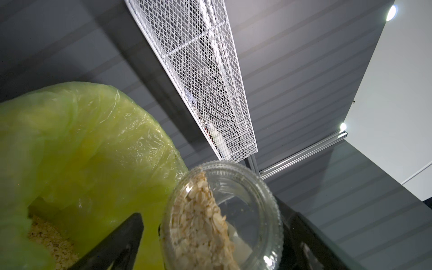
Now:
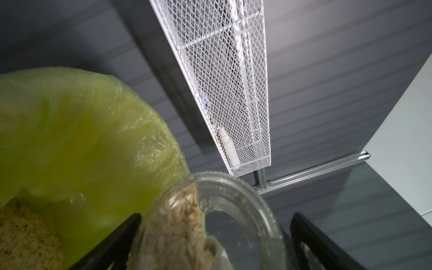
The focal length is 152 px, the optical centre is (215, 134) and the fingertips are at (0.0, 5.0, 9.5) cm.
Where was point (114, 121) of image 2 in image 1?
[115, 124]
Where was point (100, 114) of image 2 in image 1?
[104, 119]
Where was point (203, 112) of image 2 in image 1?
[190, 109]
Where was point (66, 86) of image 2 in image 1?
[81, 95]
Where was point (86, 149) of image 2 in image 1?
[92, 153]
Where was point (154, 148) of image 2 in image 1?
[151, 146]
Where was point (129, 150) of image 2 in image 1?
[129, 150]
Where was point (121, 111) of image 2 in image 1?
[120, 115]
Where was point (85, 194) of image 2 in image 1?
[92, 197]
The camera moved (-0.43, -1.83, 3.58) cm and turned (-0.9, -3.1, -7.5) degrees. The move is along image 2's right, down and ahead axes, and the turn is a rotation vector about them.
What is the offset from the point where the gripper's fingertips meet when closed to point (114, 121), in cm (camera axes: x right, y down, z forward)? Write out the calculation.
Match in image 1: (115, 124)
Lens distortion: small, but non-square pixels can throw off triangulation
Depth: about 17.7 cm
Right of the camera = (x - centre x) * depth / focal length = (114 - 215) * 17.7 / 152 = -11.8 cm
Down from the camera = (y - centre y) * depth / focal length = (121 - 134) * 17.7 / 152 = -1.5 cm
From the fingertips = (right, down, depth) - fingertips = (-11.8, -1.5, 17.7) - (0.0, 5.0, 9.5) = (-11.8, -6.5, 8.2) cm
Would closing now pinch that exact spot? no
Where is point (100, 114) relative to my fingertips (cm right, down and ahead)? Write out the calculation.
Match in image 1: (104, 119)
Lens distortion: small
Without the rotation = (104, 119) rotated by (0.9, 3.1, 7.5) degrees = (119, 104)
Parallax in x = 119 - 100 = 19 px
Pixels from centre = 119 - 215 = -96 px
Depth = (focal length * move right - pixels from centre * move ahead) / parallax = (152 * (-0.43) - (-96) * 3.58) / 19 = (-65.36 - (-343.68)) / 19 = 278.32 / 19 = 14.6 cm
Right of the camera: about -11.2 cm
Down from the camera: about -1.8 cm
From the fingertips = (right, down, depth) - fingertips = (-11.2, -1.8, 14.6) - (0.0, 5.0, 9.5) = (-11.2, -6.8, 5.1) cm
Would closing now pinch that exact spot? no
